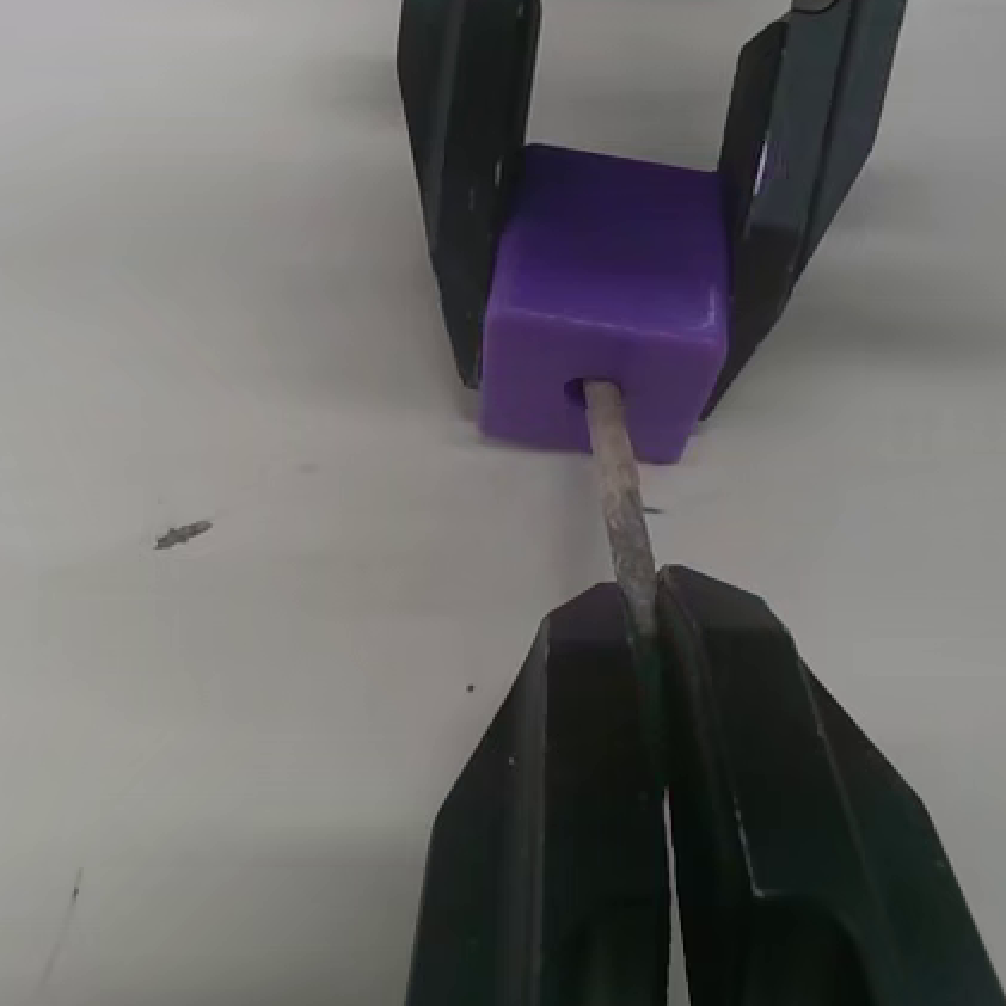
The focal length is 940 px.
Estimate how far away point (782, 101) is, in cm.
11.0
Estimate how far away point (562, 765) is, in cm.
6.5
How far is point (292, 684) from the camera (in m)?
0.12
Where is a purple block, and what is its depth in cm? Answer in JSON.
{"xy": [610, 290], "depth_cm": 11.5}
